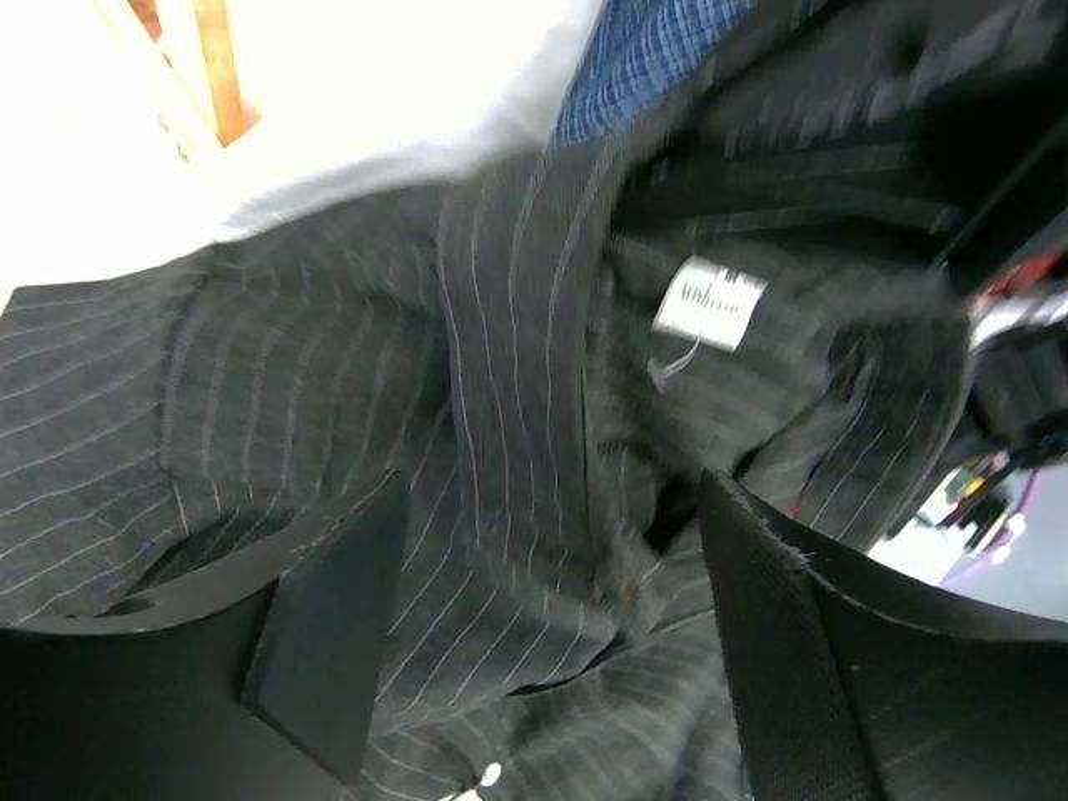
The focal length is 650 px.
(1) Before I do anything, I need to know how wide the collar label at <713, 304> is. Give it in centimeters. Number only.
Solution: 2.3
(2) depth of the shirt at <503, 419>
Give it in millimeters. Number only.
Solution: 141
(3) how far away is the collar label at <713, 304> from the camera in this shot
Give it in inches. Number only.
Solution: 6.5
